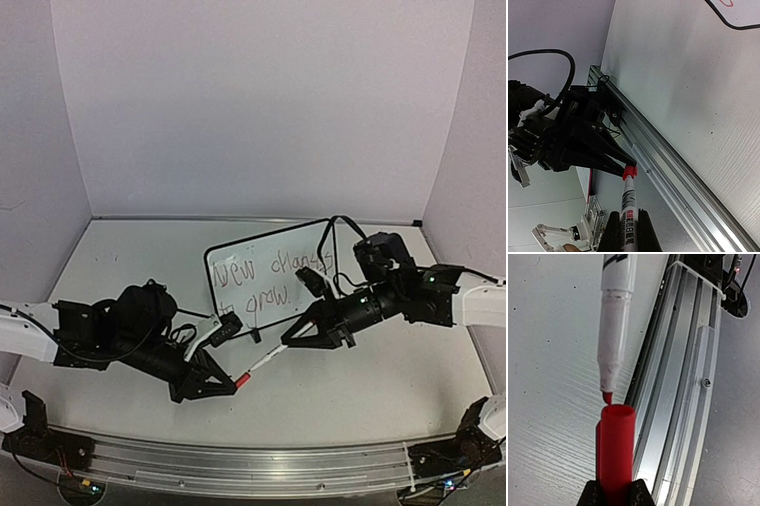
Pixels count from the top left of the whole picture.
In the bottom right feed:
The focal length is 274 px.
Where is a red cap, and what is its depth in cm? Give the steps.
Position in the image: (615, 443)
Endpoints: (596, 459), (633, 461)
Size in pixels = sqrt((633 - 596)^2 + (461 - 459)^2) = 37 px
Actual size ≈ 1.2 cm
Depth = focal length * actual size / size in pixels = 274 * 1.2 / 37 = 8.9 cm
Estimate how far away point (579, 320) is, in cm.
28.5
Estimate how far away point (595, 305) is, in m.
0.302
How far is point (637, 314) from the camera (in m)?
0.327
